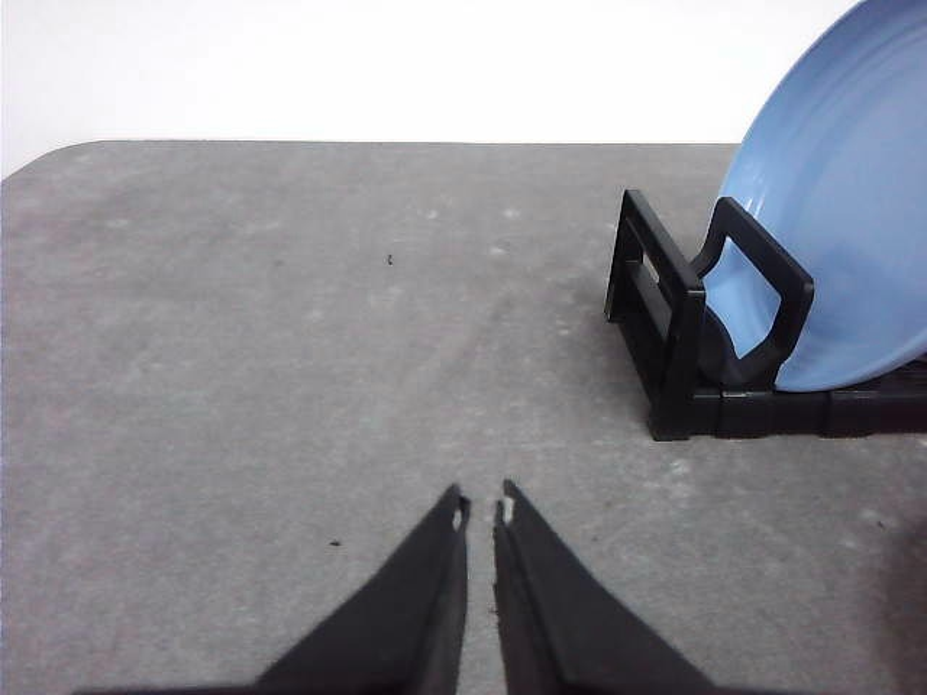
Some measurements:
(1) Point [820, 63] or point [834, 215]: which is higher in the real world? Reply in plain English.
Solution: Point [820, 63] is higher.
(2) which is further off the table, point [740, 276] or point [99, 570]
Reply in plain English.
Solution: It's point [740, 276].
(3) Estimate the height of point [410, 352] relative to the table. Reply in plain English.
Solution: Its height is 0 mm.
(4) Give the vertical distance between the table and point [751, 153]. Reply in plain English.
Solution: Its height is 89 mm.
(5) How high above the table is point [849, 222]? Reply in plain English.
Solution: It's 76 mm up.
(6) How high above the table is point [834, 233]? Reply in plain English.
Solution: Its height is 69 mm.
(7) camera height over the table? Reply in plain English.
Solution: It's 207 mm up.
